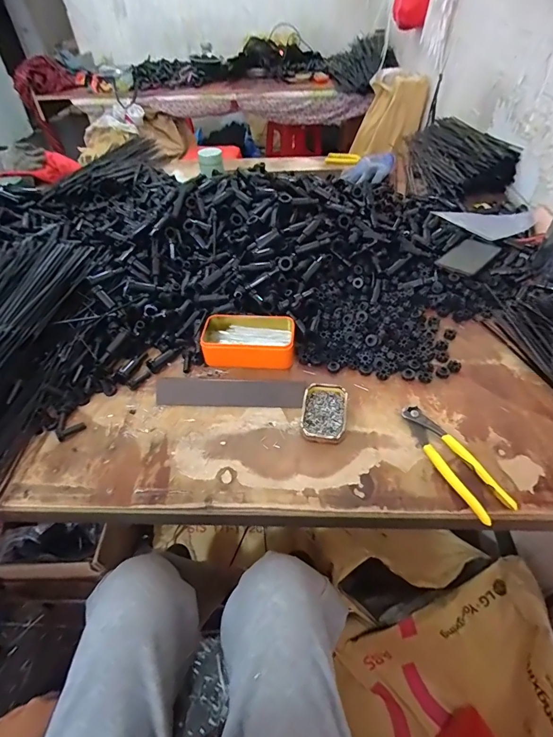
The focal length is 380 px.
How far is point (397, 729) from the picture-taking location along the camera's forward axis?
82.8 cm

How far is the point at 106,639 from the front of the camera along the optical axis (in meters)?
0.425

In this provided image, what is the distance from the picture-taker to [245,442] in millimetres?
515

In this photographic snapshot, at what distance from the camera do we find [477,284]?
666 millimetres

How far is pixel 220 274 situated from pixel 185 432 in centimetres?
28.5

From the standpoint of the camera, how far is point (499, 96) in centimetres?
97.5

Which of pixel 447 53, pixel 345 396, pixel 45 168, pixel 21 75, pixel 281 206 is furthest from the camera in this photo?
pixel 21 75

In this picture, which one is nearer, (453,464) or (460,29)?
(453,464)

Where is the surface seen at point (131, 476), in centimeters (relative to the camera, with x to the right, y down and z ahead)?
(-18.7, 13.9, 48.3)

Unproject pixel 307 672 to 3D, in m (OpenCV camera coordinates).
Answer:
(0.033, 0.327, 0.405)

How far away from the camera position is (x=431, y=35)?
1.296 meters

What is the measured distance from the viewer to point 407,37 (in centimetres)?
176.2

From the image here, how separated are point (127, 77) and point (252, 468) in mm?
2317

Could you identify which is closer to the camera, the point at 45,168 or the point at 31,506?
the point at 31,506

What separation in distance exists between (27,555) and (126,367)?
0.716 meters

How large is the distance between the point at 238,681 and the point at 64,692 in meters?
0.186

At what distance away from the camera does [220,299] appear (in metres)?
0.630

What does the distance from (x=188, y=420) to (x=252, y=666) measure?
30.1cm

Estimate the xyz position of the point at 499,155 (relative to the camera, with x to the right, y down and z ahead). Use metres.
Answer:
(0.533, -0.510, 0.901)

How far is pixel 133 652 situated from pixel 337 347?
470mm

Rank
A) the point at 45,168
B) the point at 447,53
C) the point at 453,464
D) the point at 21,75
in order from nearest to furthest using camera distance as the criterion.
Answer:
the point at 453,464 < the point at 45,168 < the point at 447,53 < the point at 21,75

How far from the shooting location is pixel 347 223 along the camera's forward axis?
2.255ft
